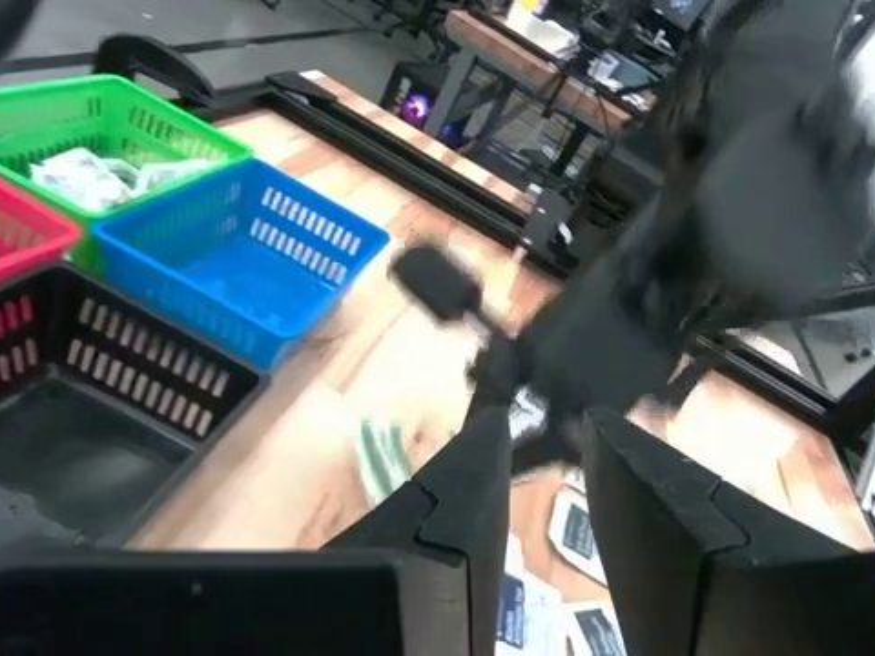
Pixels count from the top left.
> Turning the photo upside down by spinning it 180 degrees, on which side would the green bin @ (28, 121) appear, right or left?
right
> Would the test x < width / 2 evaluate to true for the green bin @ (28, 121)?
yes
